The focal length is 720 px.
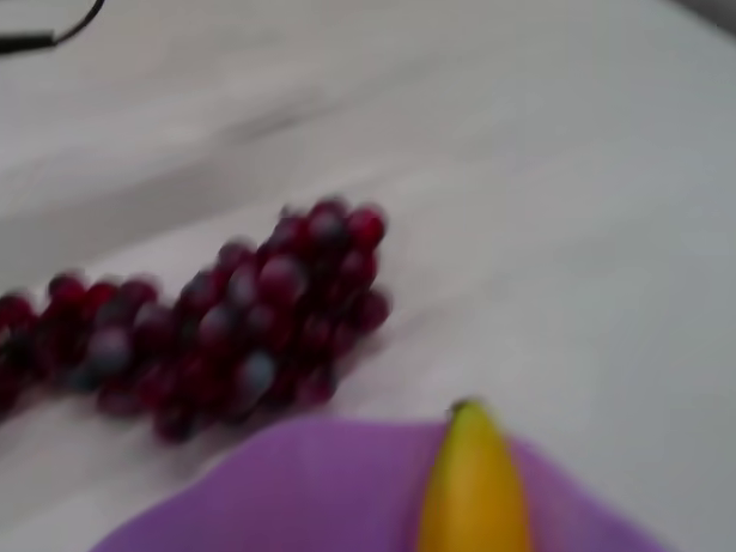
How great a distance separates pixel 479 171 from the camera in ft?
1.418

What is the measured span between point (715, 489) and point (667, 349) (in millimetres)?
72

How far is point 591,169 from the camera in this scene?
0.435m

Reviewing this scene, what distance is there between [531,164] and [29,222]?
0.287m

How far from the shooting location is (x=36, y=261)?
14.81 inches

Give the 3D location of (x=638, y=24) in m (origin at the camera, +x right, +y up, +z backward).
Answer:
(0.203, 0.189, -0.547)

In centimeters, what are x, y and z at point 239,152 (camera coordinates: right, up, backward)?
(-7.7, 7.4, -44.0)

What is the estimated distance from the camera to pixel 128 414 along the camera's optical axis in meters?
0.312

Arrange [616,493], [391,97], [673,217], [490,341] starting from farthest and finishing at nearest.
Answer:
[391,97], [673,217], [490,341], [616,493]

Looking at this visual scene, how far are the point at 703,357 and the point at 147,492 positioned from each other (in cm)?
25.6

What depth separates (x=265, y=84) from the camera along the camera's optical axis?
489 millimetres

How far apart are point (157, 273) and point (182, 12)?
0.268m

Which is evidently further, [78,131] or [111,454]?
[78,131]

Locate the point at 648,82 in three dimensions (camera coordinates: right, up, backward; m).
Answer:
(0.192, 0.133, -0.497)

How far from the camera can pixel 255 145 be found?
44.4 cm

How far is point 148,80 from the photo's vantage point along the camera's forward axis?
1.607 ft

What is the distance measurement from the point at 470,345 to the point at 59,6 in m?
0.438

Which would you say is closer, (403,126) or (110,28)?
(403,126)

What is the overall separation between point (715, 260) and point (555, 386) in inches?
5.11

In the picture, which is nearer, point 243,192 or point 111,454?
point 111,454

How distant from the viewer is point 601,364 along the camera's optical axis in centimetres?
34.0

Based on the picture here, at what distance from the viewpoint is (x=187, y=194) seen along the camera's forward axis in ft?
1.353

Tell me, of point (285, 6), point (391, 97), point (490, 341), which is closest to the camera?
point (490, 341)
